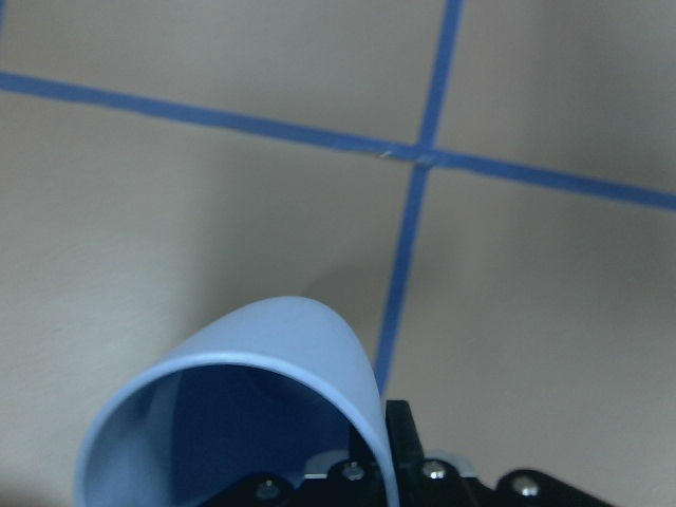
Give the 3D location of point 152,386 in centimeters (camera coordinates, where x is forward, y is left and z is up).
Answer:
(16.8, 6.6, -4.6)

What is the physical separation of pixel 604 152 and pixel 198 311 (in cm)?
24.1

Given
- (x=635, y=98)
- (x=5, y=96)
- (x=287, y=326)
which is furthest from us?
(x=635, y=98)

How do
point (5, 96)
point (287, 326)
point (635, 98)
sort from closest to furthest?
point (287, 326) → point (5, 96) → point (635, 98)

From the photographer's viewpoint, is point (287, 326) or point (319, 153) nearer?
point (287, 326)

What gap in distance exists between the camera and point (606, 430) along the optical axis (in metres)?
0.286

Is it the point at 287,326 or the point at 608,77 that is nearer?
the point at 287,326

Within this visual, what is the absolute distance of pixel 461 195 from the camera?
0.892ft

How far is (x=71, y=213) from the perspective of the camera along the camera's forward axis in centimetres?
26.1

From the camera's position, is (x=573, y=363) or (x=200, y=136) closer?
(x=200, y=136)

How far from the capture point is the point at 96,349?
0.266 m

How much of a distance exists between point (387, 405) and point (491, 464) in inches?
6.39

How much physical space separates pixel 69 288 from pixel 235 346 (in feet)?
0.573

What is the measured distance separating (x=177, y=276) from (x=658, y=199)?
271mm

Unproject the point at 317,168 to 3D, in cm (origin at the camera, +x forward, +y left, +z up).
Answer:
(26.6, 1.6, 4.5)

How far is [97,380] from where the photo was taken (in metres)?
0.268

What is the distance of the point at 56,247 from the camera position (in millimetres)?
262

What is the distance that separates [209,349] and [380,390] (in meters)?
0.160

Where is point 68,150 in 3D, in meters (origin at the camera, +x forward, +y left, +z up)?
(0.258, 0.146, 0.053)

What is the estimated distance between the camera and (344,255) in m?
0.271

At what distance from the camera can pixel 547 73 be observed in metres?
0.270

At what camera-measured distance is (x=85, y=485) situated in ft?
0.445

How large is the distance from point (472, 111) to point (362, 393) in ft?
0.604
